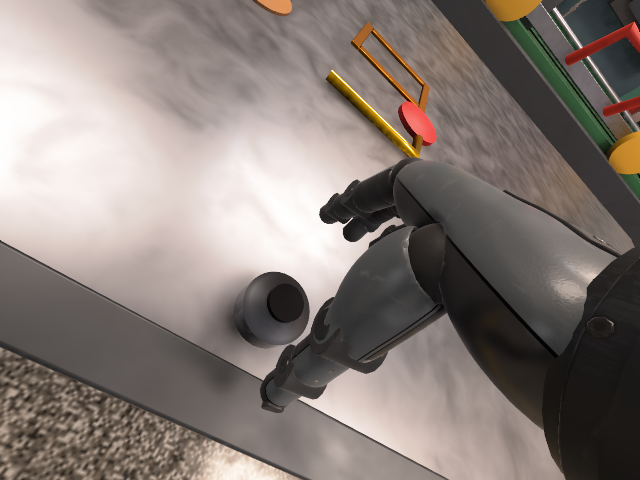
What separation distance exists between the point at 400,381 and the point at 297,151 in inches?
9.74

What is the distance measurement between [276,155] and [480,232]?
0.250 meters

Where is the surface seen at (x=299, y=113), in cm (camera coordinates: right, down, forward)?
(-2.4, -14.7, 34.0)

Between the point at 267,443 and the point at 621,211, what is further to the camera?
the point at 621,211

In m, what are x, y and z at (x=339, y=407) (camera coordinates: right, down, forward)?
(0.015, 0.128, 0.223)

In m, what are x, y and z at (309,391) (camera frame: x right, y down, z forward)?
(-0.004, 0.065, 0.125)

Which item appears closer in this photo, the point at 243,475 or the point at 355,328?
the point at 355,328

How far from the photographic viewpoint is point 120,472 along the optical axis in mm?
707

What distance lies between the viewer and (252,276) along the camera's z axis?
8.89 inches

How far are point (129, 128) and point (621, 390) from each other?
275mm

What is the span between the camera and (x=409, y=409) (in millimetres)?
260

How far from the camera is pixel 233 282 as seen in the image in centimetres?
21.6

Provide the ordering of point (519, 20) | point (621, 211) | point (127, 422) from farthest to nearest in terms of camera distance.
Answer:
point (621, 211) > point (519, 20) > point (127, 422)

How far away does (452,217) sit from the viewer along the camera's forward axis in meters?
0.081

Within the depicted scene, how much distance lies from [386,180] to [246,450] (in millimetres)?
155

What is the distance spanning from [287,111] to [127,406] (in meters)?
0.857

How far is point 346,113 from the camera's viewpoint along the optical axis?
0.398 metres

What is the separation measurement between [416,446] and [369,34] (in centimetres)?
64.6

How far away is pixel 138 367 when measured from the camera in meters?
0.141

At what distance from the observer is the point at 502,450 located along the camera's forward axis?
1.005ft

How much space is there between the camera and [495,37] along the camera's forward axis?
4.835ft

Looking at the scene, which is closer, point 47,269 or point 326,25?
point 47,269

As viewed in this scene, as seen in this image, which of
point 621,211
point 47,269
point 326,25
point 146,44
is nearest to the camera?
point 47,269
